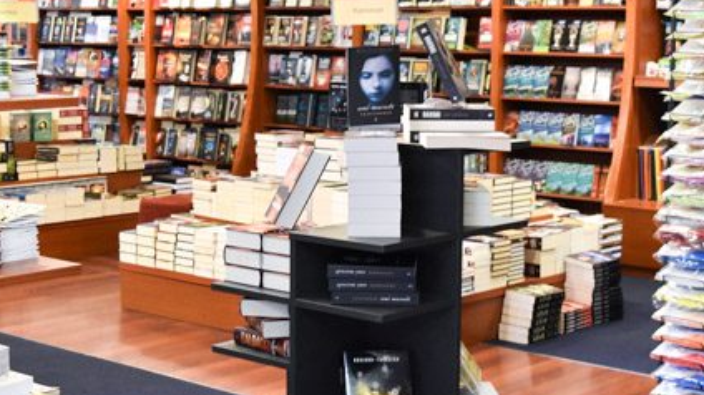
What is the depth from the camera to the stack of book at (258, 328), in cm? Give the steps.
Edges: (266, 299), (266, 355)
Actual size across the view ~ 17.7 cm
Size in the image = 355 - 299 = 56 px
Focal length ~ 1370 px
Distance from the camera = focal length * actual size / size in the image = 1370 * 17.7 / 56 = 433.0 cm
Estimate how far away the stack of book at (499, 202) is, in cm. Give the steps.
Edges: (463, 200), (535, 200)
Actual size across the view ~ 22.3 cm
Size in the image = 535 - 463 = 72 px
Distance from the camera = focal length * actual size / size in the image = 1370 * 22.3 / 72 = 424.3 cm
